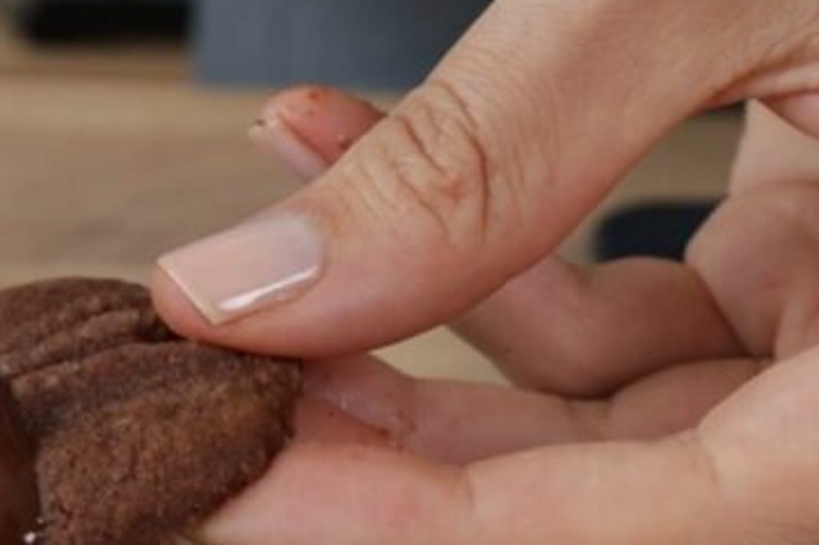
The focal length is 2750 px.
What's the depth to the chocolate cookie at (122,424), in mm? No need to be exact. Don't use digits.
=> two hundred eighty-two millimetres
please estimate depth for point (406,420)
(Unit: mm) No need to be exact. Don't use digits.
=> three hundred ten millimetres
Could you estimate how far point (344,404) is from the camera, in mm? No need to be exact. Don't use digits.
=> three hundred nine millimetres
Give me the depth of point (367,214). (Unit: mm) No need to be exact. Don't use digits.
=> two hundred sixty-nine millimetres
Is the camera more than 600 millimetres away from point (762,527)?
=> no
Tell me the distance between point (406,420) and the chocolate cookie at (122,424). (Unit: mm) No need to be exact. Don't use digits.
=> forty-one millimetres
